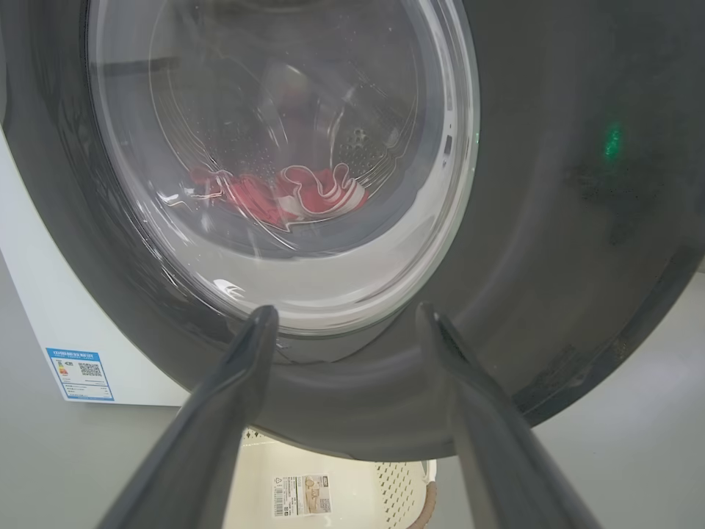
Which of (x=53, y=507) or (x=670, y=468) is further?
(x=670, y=468)

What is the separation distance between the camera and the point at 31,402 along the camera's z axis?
0.543 metres

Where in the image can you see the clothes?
(296, 195)

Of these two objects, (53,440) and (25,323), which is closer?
(53,440)

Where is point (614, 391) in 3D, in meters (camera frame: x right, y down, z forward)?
(0.543, 0.265, 0.749)

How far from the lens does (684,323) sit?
38.69 inches

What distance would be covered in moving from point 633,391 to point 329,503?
0.682m

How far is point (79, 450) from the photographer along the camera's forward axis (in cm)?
50.0

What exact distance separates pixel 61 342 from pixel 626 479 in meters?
0.886

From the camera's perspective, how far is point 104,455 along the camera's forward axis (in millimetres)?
501

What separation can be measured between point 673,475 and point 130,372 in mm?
900

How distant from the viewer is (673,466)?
0.622 metres

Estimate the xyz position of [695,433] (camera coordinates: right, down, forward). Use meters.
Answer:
(0.670, 0.330, 0.689)

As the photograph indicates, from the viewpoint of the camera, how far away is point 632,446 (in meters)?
0.645

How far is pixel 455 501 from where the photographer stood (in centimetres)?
51.9

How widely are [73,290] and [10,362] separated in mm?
340

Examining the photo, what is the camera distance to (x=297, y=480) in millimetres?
513
